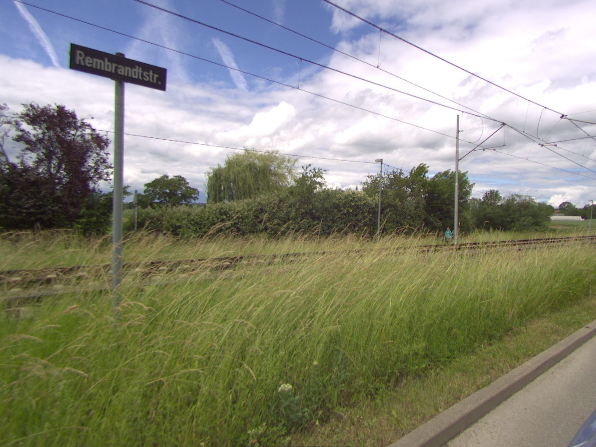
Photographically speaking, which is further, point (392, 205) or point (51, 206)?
point (392, 205)

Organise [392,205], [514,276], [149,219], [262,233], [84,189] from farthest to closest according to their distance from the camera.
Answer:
[392,205], [262,233], [149,219], [84,189], [514,276]

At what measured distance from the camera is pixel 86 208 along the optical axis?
18.3 m

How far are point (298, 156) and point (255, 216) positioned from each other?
3802cm

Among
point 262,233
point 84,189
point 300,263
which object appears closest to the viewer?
point 300,263

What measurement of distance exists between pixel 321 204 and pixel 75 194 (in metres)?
14.7

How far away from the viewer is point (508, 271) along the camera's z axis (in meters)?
5.35

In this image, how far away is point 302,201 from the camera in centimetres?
2826

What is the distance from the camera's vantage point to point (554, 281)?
19.4 ft

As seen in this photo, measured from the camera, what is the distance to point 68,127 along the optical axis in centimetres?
1801

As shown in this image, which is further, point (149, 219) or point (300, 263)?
point (149, 219)

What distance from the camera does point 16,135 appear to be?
16.8 metres

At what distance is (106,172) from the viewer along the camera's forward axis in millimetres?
18060

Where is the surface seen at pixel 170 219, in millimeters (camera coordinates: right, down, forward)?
(-6864, -219, 20415)

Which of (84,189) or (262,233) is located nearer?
(84,189)

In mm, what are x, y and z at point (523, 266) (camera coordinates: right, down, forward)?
(3493, 632, 5552)

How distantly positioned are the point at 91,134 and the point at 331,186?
638 inches

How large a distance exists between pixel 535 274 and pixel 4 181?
774 inches

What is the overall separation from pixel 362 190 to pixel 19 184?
20.9 meters

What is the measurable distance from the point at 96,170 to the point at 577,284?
64.0 ft

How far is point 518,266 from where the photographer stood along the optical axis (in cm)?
557

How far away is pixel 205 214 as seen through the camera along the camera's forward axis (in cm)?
2170

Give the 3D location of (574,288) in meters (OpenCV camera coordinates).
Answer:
(4.91, 1.11, 6.32)
